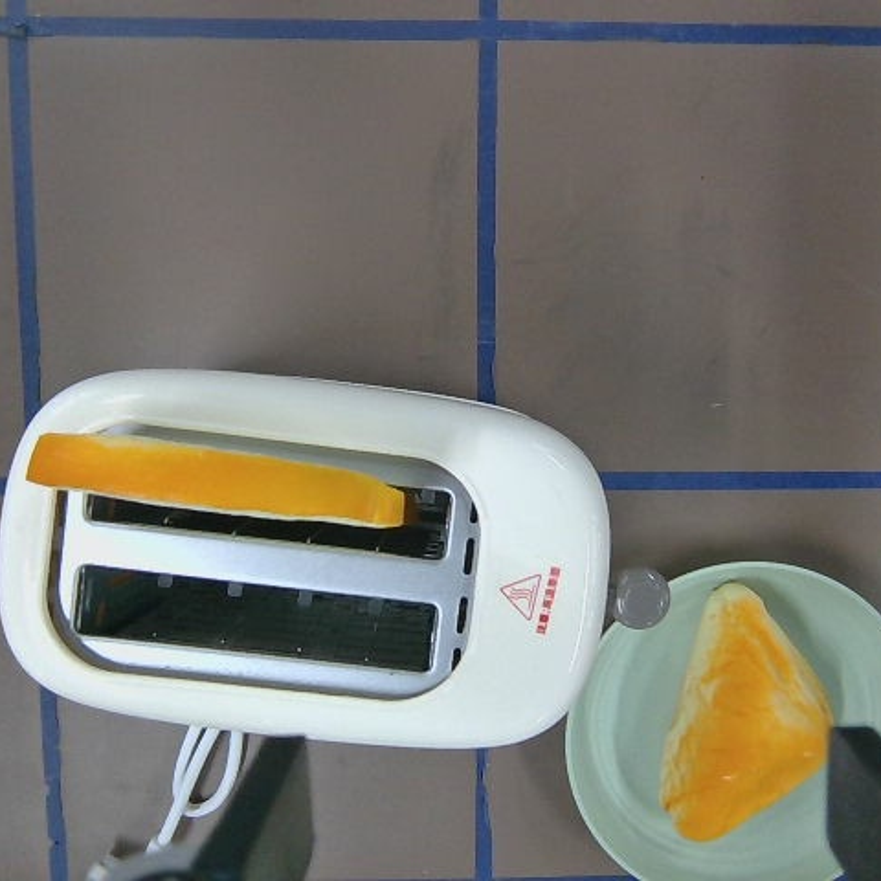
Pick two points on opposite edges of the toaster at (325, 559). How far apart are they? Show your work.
True size ≈ 21.9 cm
Edges: (0, 530), (607, 586)
Apparent size = √((607 − 0)² + (586 − 530)²) = 610 px
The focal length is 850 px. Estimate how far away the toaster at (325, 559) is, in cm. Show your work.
Depth = focal length × true size ÷ apparent size = 850 × 21.9 ÷ 610 = 30.5 cm
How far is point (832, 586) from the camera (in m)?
0.46
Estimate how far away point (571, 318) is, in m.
0.46
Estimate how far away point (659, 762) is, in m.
0.49
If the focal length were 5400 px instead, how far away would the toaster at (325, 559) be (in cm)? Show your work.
Depth = focal length × true size ÷ apparent size = 5400 × 21.9 ÷ 610 = 193.9 cm
